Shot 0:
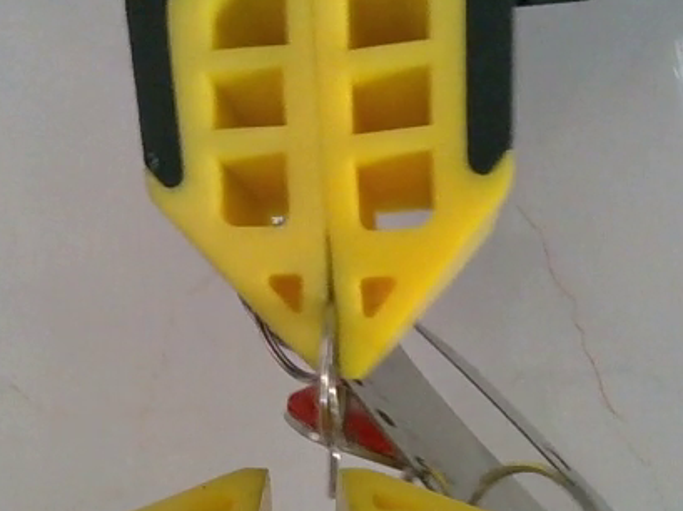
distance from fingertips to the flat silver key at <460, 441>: 19.4cm
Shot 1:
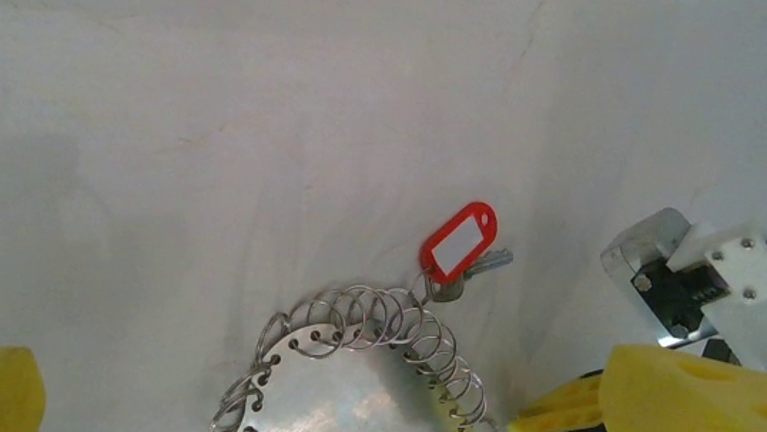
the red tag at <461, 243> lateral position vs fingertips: right by 6.5cm
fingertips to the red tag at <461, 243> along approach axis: 14.6cm
